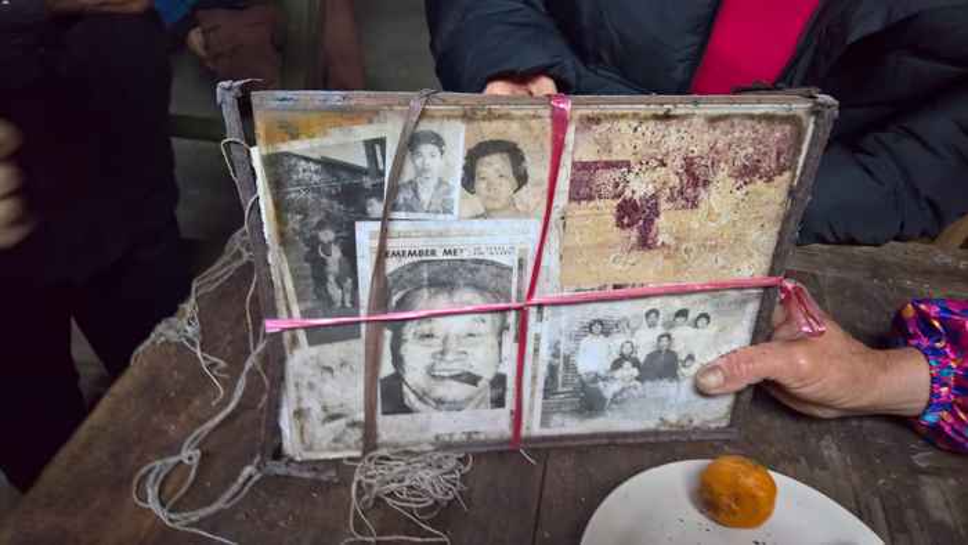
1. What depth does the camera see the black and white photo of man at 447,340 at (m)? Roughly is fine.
Around 0.57 m.
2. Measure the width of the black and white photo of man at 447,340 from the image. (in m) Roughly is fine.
Approximately 0.10 m.
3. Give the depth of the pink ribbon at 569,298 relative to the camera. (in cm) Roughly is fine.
I'd estimate 56 cm.
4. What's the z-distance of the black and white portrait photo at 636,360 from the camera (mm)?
Close to 598 mm.
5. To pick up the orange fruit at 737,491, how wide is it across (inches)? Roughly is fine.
roughly 2 in
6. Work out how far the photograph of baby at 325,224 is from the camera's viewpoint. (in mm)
Around 522 mm.
